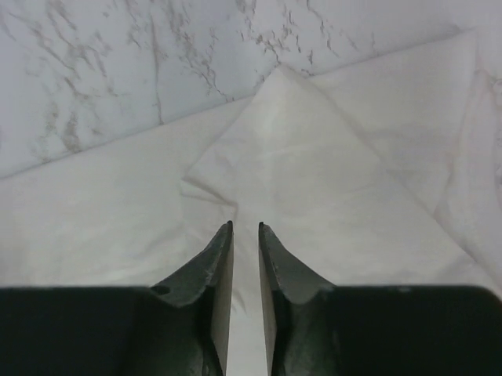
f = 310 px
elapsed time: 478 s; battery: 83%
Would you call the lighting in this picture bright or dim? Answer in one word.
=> Dim
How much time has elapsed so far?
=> 478 seconds
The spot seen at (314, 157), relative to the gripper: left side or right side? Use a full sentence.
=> Horizontally, the spot seen at (314, 157) is offset from the gripper to the right.
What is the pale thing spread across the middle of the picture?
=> It looks like a piece of white fabric with some folds in it.
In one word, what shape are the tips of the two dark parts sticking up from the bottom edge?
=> Pointed
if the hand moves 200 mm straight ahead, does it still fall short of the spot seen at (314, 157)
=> No.
